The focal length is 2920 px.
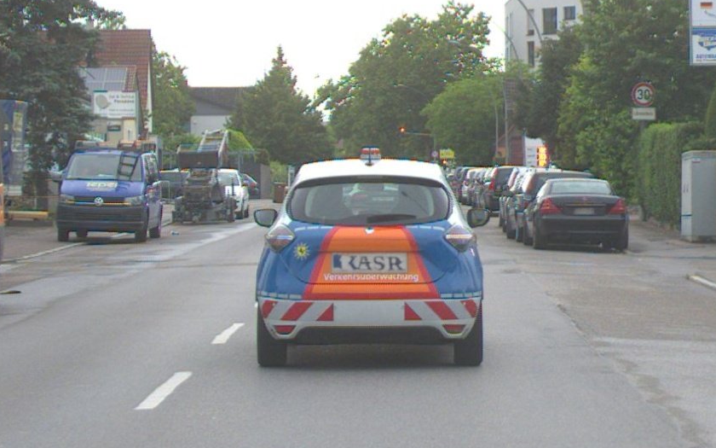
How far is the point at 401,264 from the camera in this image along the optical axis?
2103 centimetres

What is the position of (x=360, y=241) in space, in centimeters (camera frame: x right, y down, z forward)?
(1, 12, 2102)

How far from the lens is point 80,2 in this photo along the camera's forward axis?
7390cm

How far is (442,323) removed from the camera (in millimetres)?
21003

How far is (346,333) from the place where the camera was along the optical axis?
68.7 feet

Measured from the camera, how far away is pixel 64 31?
7295 centimetres

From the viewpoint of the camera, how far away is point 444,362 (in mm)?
21430

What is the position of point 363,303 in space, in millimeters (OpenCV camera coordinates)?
(37, 562, 20931)

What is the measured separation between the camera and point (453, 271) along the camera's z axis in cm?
2330

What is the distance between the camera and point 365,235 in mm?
20980

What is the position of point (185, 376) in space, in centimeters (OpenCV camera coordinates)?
(-121, 107, 2063)

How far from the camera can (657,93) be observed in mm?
72145
